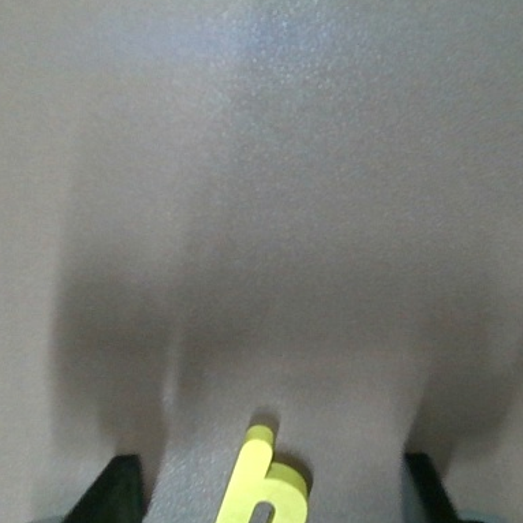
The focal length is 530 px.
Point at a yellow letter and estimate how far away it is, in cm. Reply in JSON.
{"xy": [260, 479], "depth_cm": 14.1}
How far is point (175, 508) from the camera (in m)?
0.150
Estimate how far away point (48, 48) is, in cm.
13.1
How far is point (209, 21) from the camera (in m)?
0.130
